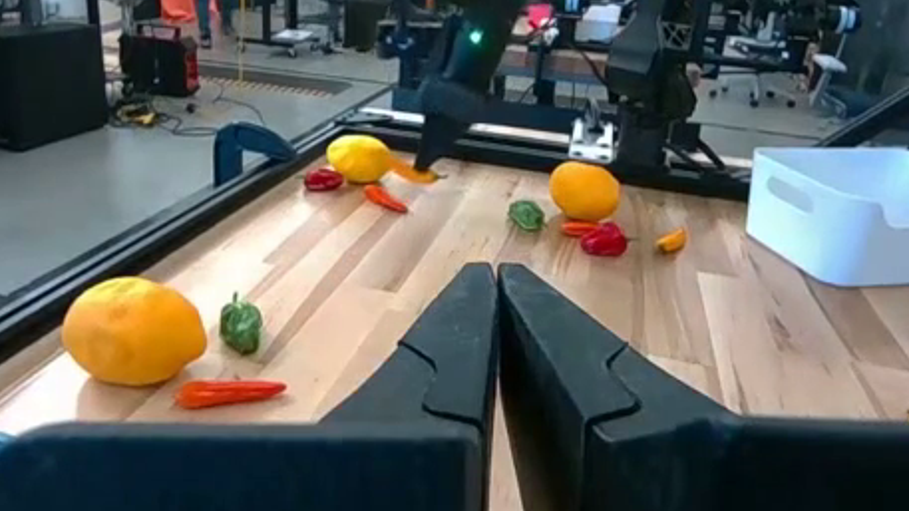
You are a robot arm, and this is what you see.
how far up or down should you move the gripper, in its own frame, to line up on the round yellow-orange lemon seen at <134, 335>?
A: down: 13.5 centimetres B: up: 13.5 centimetres
A
how far up or down should you move the gripper, in its own frame, to line up on the green pepper seen at <241, 315>?
A: down: 15.6 centimetres B: up: 15.6 centimetres
A
Sideways, where's the green pepper seen at <241, 315> compared to the fingertips?
A: right: 13.5 centimetres B: left: 13.5 centimetres
B
